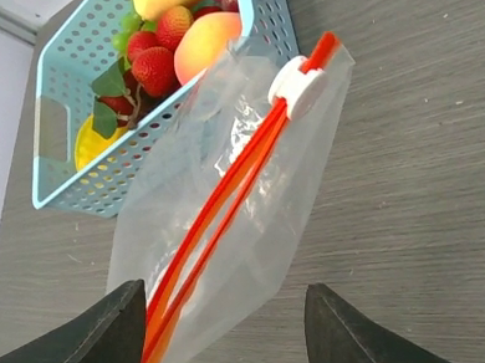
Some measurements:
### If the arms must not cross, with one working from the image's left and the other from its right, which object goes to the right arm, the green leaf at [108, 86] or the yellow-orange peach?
The yellow-orange peach.

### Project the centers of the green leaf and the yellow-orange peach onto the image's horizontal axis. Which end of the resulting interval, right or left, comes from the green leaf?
Left.

